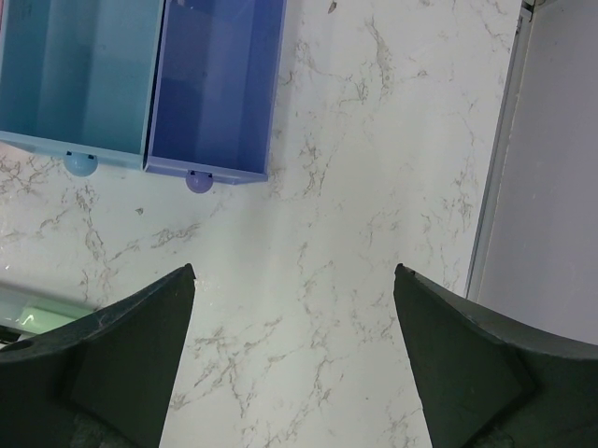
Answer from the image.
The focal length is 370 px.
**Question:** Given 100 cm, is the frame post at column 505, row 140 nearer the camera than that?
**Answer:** Yes

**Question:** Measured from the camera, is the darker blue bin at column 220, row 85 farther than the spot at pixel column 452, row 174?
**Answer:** No

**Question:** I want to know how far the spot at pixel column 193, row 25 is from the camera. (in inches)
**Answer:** 11.2 in

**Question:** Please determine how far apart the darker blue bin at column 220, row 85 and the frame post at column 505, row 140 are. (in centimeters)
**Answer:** 37.0 cm

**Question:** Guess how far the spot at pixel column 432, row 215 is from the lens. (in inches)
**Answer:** 15.1 in

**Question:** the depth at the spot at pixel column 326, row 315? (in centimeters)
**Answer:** 34.4 cm

